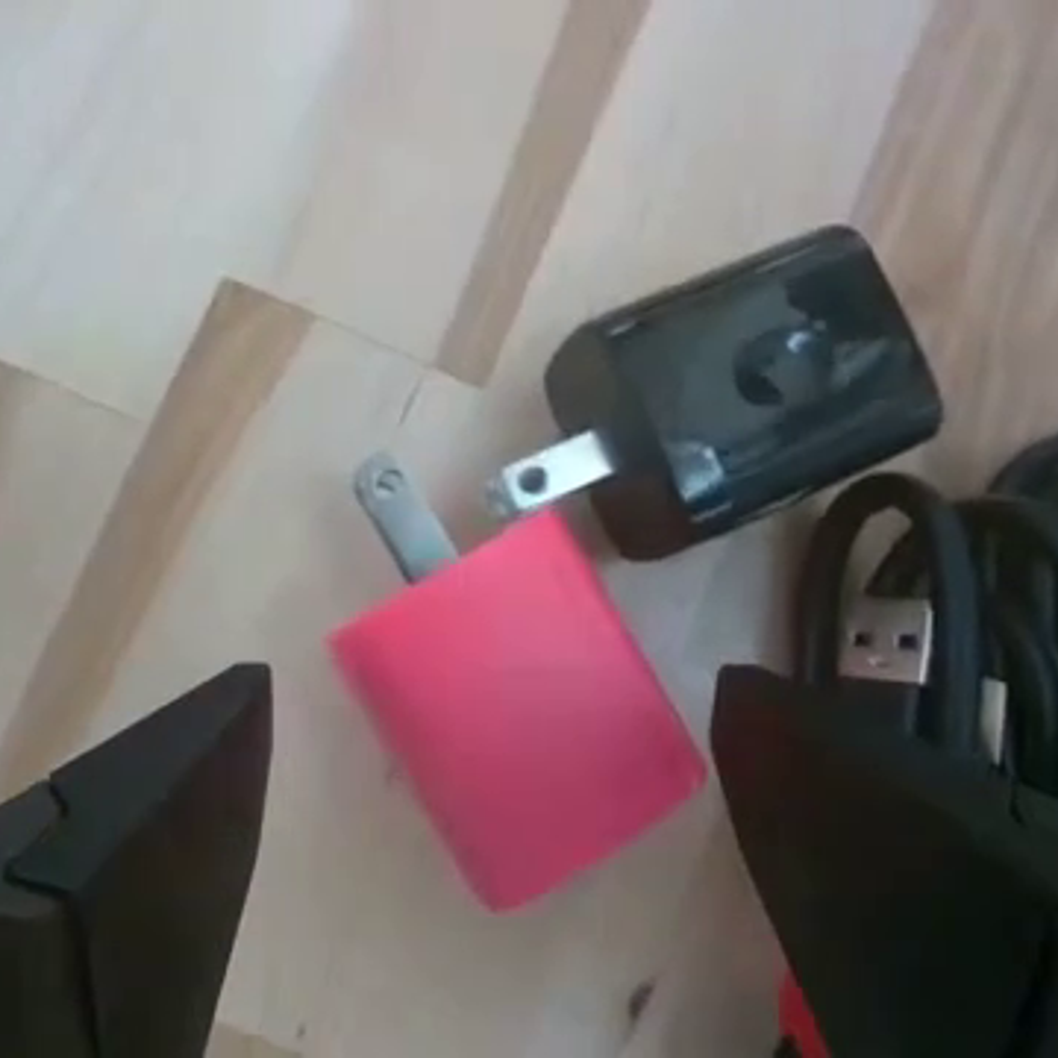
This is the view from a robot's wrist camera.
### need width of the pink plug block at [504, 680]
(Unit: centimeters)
~3.1 cm

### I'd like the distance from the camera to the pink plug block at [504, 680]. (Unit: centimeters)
~11.3 cm

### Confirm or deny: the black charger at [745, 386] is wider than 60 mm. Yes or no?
no

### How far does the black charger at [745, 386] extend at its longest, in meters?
~0.056 m

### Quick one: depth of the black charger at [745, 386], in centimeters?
~11.7 cm

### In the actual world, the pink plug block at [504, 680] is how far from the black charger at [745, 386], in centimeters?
~4.7 cm

